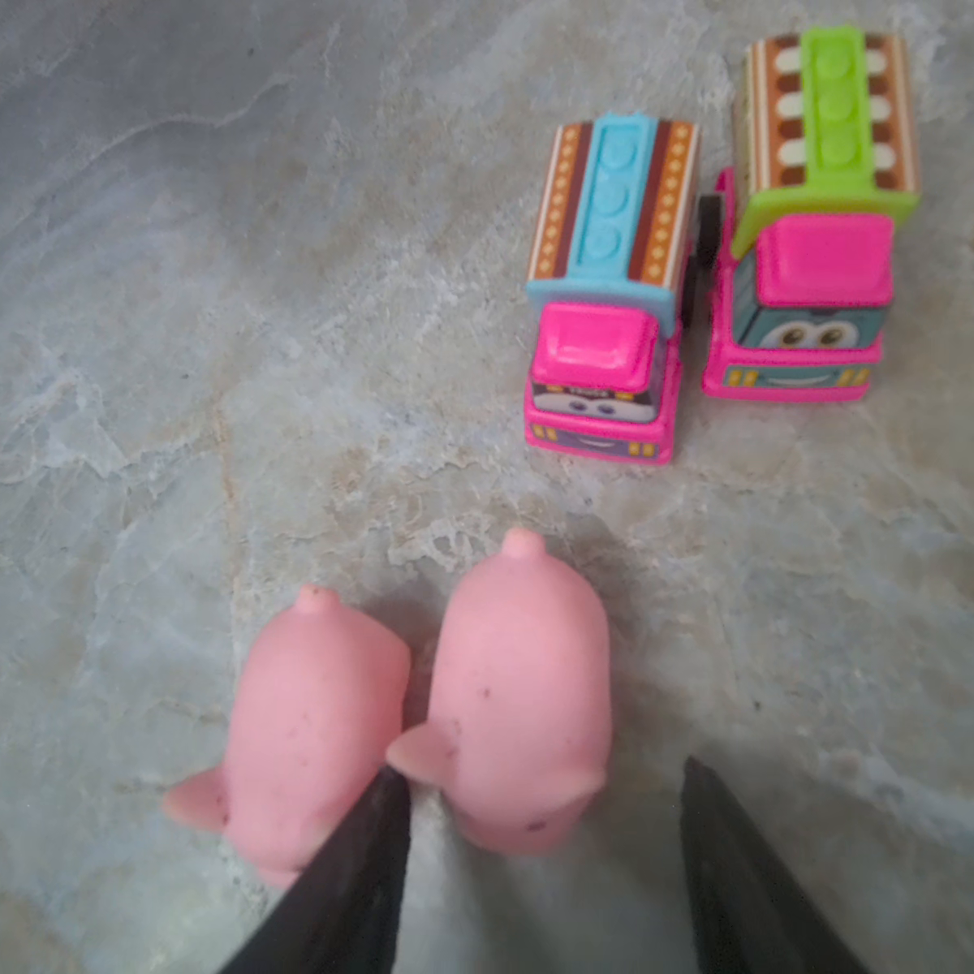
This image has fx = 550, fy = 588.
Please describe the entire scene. Two pink pig-shaped toys lie side by side in the lower part of the image, near the dark fingers of a gripper. Two toy trucks with bright pink cabs and smiling faces stand at the upper right, one with a light blue strip on its roof and the other with a lime green strip. Everything rests on a grey surface with a stone-like pattern.
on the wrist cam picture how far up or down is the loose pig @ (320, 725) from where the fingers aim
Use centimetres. 1.5 centimeters up
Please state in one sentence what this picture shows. The picture shows two pink pig toys and two colourful toy trucks on a grey, marbled surface, with dark gripper fingers at the lower edge.
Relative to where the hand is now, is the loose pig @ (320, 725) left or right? Left
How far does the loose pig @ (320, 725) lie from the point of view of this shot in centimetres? 8.9 centimeters
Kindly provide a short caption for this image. Toy pigs and toy trucks on a stone-patterned surface
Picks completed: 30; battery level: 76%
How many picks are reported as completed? 30 picks
